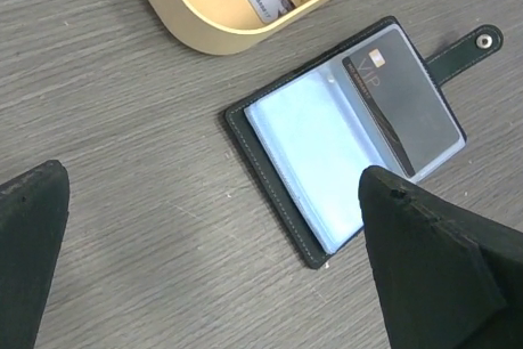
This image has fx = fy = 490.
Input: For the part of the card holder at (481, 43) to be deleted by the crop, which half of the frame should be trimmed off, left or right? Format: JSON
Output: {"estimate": "right"}
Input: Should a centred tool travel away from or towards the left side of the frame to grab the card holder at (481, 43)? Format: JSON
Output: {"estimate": "away from"}
